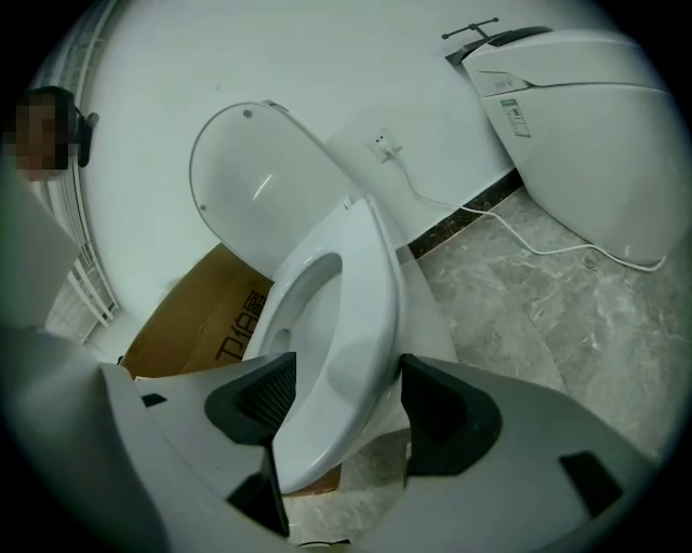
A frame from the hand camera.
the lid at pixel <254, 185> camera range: 12 inches
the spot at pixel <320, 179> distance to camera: 12 inches
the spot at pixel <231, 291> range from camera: 17 inches
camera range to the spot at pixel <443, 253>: 24 inches
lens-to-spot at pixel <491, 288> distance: 16 inches
